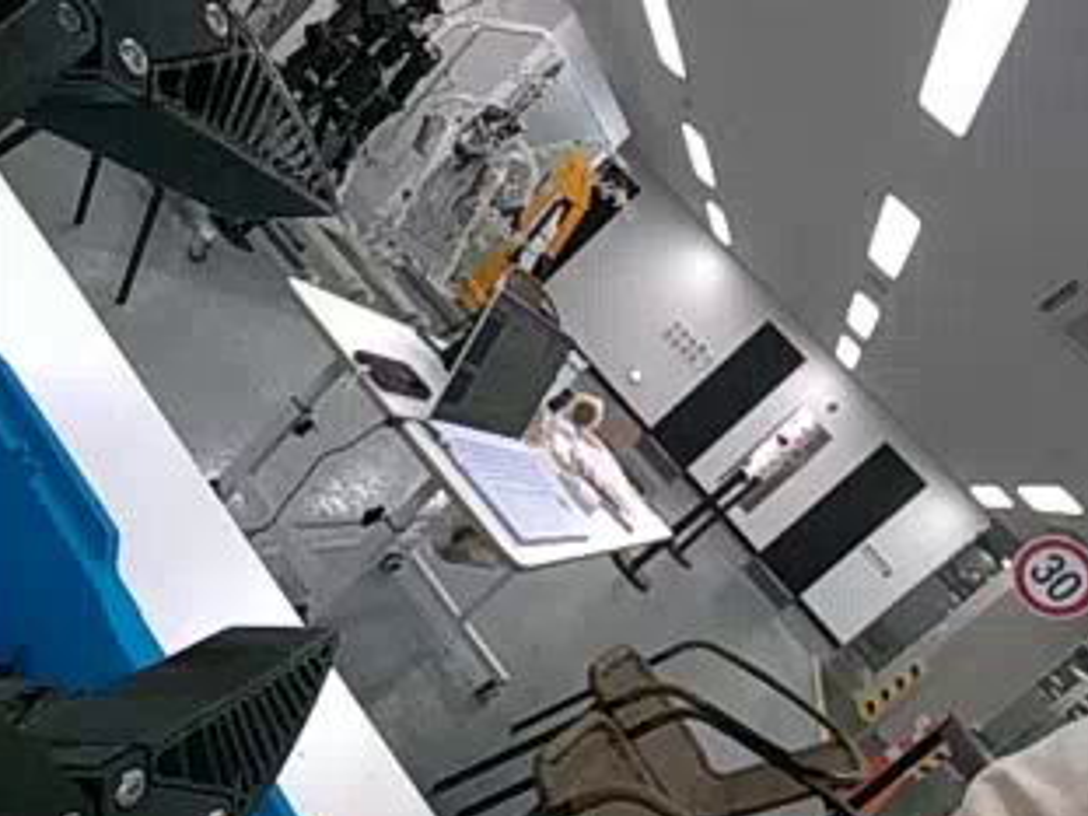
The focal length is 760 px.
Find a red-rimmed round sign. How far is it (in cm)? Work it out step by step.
Position in the image: (1058, 569)
Edge pixels: (1058, 537), (1058, 618)
Span in the image = 618 - 537 = 81 px
Real span ≈ 44.7 cm
Distance = focal length · real span / span in the image = 760 · 44.7 / 81 = 419.4 cm
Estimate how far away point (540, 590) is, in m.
3.373
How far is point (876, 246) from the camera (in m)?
5.351
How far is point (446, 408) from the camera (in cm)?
118.5
